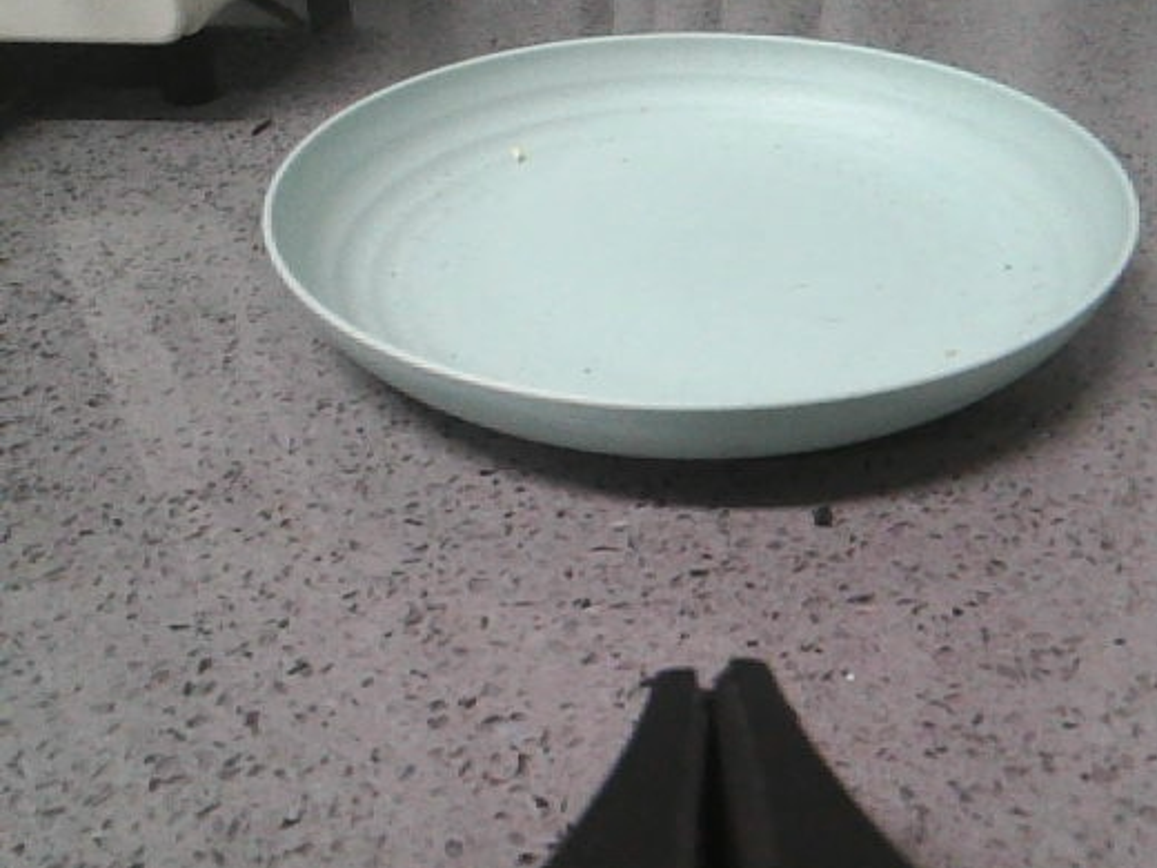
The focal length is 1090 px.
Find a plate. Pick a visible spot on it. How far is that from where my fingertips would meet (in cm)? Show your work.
Where the fingertips would meet: pixel (726, 746), depth ≈ 11.7 cm
Plate: pixel (690, 245), depth ≈ 27.9 cm
Ahead = object depth − fingertip depth = 27.9 − 11.7 = 16.2 cm
Right of the fingertips ≈ -0.8 cm
Down from the fingertips ≈ -8.4 cm
Total distance = √(ahead² + right² + down²) = √(16.2² + (-0.8)² + (-8.4)²) = 18.3 cm
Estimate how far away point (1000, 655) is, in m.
0.17
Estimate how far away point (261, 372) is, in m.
0.24
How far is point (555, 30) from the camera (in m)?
0.43
